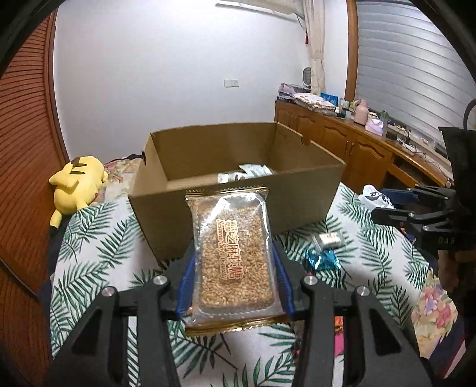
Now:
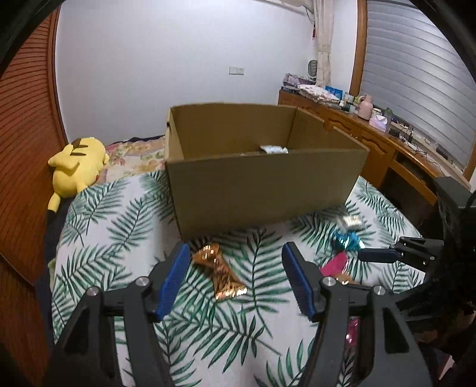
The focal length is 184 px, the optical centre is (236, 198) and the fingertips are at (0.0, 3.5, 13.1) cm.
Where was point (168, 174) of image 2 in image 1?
[133, 206]
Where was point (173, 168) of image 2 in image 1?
[138, 200]
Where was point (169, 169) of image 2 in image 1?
[133, 202]
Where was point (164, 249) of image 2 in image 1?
[142, 267]
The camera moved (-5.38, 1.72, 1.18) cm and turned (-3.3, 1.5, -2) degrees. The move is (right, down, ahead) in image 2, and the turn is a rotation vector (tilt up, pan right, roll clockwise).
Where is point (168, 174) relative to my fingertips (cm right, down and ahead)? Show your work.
Same point in image 1: (133, 206)
Lens distortion: too large to triangulate
Depth by eye: about 16.1 cm
Right of the camera: about -6.3 cm
Down from the camera: about -2.1 cm
Offset = (right, down, depth) - fingertips = (-6.3, -2.1, 16.1) - (0.0, 3.5, 13.1) = (-6.3, -5.6, 3.0) cm
Between the fingers? no
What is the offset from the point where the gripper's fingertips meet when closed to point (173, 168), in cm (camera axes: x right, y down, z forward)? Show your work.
Same point in image 1: (138, 200)
Lens distortion: too large to triangulate
Depth by eye: about 15.7 cm
Right of the camera: about -5.7 cm
Down from the camera: about -2.7 cm
Offset = (right, down, depth) - fingertips = (-5.7, -2.7, 15.7) - (0.0, 3.5, 13.1) = (-5.7, -6.2, 2.6) cm
Between the fingers? no
